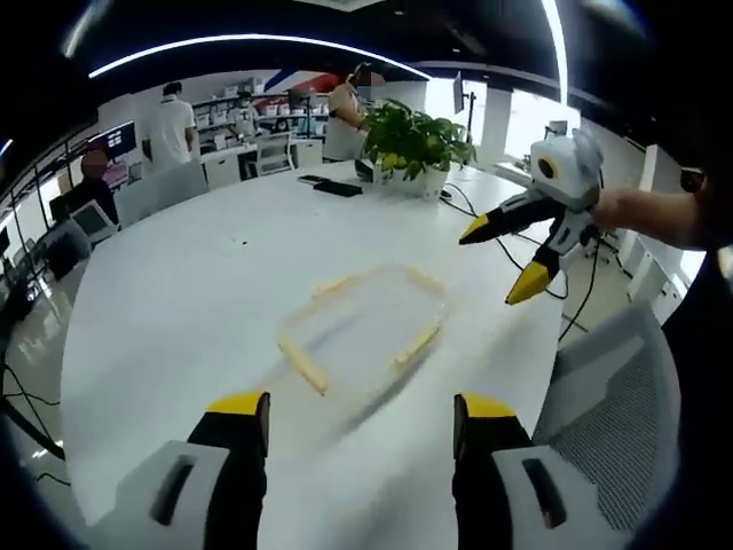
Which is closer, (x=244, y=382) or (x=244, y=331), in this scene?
(x=244, y=382)

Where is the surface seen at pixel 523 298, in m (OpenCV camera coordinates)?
(0.147, 0.014, 0.186)

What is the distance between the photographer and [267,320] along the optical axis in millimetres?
305

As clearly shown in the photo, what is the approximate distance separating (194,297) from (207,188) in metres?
0.82

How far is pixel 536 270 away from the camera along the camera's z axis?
18.0 cm

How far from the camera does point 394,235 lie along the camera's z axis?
52.3 cm

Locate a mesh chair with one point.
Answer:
(607, 414)

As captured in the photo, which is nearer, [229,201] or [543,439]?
[543,439]

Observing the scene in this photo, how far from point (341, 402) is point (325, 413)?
0.02 m

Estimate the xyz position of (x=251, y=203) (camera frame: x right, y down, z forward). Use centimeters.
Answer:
(-34.7, -24.7, 66.4)

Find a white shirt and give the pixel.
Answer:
(172,126)

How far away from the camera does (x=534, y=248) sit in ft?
1.81

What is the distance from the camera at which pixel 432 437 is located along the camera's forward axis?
0.20m

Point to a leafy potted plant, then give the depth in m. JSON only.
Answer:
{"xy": [414, 144], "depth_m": 0.635}

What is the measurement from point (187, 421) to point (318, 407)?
152 millimetres

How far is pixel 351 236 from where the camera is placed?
1.650 ft

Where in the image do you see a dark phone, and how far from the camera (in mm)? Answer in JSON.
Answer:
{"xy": [340, 188], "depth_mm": 750}

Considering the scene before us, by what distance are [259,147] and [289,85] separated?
3.13 metres

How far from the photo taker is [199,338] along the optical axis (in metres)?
0.27

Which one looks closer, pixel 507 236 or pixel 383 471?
pixel 383 471

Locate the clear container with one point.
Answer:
[364,334]

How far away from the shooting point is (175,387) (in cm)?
20.2

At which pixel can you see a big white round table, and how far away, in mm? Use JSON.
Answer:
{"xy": [172, 309], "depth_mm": 298}
